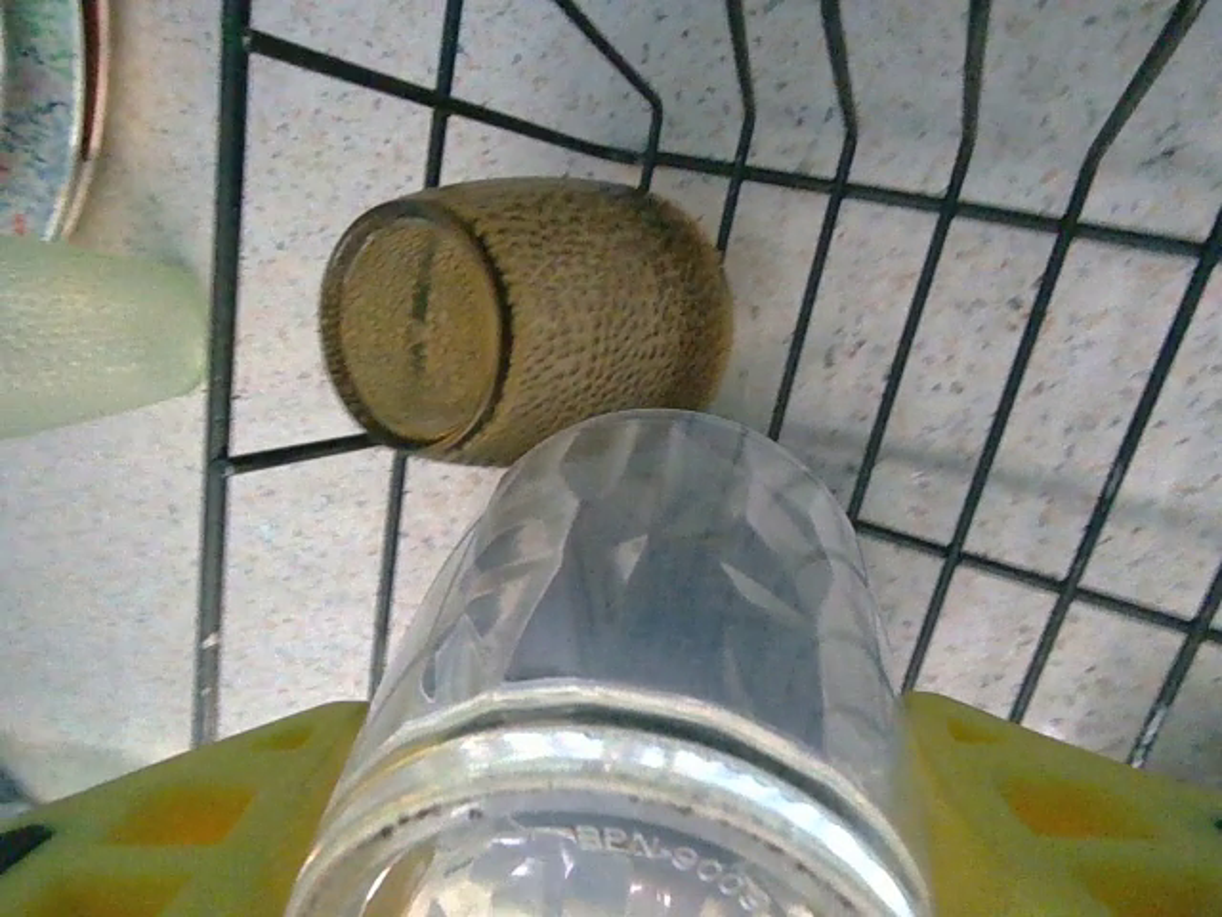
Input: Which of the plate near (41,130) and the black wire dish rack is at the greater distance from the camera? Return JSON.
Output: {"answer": "plate"}
